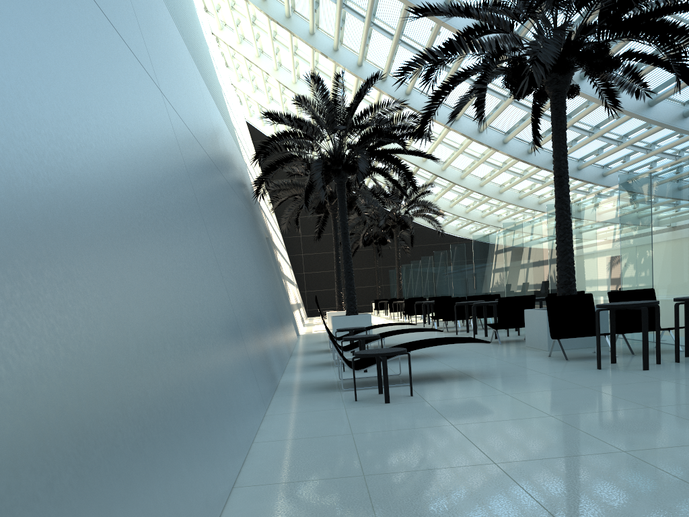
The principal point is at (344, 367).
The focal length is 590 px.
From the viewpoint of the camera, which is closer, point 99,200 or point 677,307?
point 99,200

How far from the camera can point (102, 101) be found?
3334 millimetres

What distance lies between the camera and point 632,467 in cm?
336

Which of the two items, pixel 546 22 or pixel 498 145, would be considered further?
pixel 498 145

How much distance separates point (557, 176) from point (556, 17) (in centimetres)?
238

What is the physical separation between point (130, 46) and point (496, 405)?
14.3 feet

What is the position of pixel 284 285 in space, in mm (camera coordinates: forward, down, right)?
(19244, -2687, -1976)

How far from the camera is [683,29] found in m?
9.08

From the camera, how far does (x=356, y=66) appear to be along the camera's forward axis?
2026 centimetres

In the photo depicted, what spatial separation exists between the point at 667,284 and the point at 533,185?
1831 cm

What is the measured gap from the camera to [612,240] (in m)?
10.4

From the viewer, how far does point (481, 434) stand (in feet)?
14.4

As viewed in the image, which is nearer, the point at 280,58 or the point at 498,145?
the point at 498,145

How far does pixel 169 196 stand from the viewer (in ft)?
14.5

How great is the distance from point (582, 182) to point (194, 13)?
49.3ft

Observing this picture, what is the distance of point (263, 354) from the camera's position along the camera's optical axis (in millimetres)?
7330

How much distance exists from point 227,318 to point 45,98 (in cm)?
305

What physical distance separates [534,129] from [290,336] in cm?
683

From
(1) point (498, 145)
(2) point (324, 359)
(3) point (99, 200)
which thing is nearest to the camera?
(3) point (99, 200)

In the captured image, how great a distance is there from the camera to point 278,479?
12.0 ft

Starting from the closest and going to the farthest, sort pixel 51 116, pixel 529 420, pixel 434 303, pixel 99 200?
1. pixel 51 116
2. pixel 99 200
3. pixel 529 420
4. pixel 434 303

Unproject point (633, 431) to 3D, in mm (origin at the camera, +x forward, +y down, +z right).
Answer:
(4144, 448, 2041)

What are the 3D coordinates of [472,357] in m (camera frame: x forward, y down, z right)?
(9.28, -0.16, 2.02)
